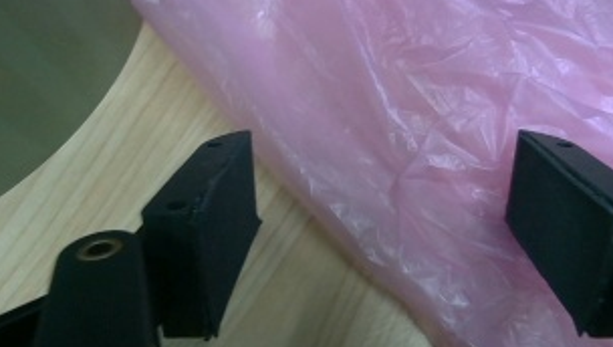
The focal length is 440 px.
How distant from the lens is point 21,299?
0.113 m

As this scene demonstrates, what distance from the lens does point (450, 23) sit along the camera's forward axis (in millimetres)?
128

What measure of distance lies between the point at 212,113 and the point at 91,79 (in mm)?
35

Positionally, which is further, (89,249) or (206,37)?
(206,37)

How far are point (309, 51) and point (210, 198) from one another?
71mm

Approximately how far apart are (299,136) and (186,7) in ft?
0.186

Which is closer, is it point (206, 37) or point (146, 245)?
point (146, 245)

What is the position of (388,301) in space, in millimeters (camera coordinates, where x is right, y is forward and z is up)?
(17, 93, -27)

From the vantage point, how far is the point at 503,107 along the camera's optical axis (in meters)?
0.115

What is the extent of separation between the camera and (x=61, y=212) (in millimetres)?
122

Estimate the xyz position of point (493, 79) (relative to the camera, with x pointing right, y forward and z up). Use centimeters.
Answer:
(5.2, 11.7, 2.6)

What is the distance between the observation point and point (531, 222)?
0.298 ft

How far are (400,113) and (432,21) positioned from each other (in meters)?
0.036

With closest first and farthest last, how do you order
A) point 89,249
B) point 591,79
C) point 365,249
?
1. point 89,249
2. point 365,249
3. point 591,79

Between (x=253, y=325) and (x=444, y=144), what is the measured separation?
6.4 centimetres

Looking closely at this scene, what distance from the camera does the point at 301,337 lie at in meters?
0.103

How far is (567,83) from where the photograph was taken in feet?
0.389

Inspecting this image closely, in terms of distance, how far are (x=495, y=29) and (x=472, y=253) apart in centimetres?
7.2

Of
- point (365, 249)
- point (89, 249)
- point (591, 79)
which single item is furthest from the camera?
point (591, 79)

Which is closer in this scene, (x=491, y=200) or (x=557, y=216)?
(x=557, y=216)

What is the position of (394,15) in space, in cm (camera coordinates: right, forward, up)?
(2.8, 13.5, 5.0)

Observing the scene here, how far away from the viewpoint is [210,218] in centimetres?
7.9

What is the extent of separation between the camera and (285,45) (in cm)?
13.5
